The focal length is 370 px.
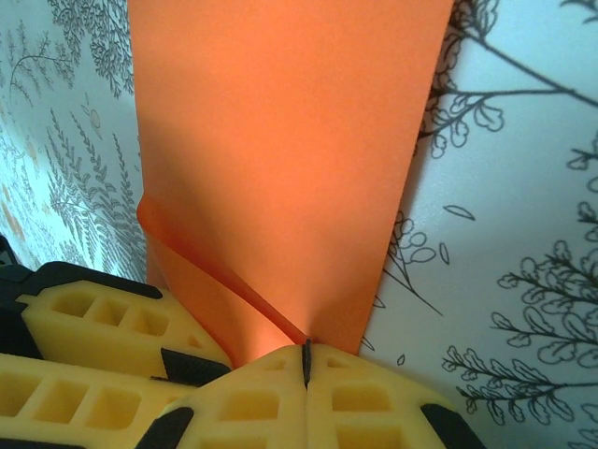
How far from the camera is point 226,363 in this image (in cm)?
11.5

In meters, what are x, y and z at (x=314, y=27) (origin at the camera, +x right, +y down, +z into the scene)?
(0.002, -0.035, 0.064)

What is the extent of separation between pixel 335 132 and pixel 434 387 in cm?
5.4

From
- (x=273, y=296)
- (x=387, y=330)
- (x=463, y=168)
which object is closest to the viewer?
(x=463, y=168)

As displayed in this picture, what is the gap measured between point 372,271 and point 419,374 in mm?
23

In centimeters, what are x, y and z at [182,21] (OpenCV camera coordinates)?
(-2.9, -4.9, 8.8)

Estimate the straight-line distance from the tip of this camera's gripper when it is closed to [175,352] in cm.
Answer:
4.2

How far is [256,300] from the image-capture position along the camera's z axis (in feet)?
0.34

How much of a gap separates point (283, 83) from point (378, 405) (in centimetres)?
6.6

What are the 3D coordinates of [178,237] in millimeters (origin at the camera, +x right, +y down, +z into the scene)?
(-43, 4, 126)

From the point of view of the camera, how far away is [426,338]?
0.230 feet

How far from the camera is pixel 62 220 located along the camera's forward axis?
23.8 cm

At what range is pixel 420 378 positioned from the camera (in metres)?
0.07

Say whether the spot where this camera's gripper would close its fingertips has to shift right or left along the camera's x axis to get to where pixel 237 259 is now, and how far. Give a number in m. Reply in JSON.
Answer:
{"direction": "left", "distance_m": 0.020}

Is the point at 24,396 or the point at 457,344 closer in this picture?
the point at 457,344

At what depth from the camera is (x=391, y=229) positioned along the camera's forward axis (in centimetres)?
6.7

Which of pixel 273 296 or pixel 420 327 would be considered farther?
pixel 273 296

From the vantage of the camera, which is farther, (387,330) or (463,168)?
(387,330)

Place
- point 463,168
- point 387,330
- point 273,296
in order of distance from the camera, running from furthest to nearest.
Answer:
point 273,296 > point 387,330 > point 463,168

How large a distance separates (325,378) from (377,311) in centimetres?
1.7

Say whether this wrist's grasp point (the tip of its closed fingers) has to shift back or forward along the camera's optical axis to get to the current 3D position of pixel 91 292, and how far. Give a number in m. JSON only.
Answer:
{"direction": "forward", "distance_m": 0.024}

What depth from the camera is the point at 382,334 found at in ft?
0.25

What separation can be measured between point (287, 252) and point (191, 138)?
43 millimetres

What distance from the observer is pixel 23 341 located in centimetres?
10.6

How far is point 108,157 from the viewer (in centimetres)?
15.0

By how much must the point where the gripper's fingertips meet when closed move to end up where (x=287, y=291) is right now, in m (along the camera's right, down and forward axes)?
(-0.005, -0.018, 0.000)
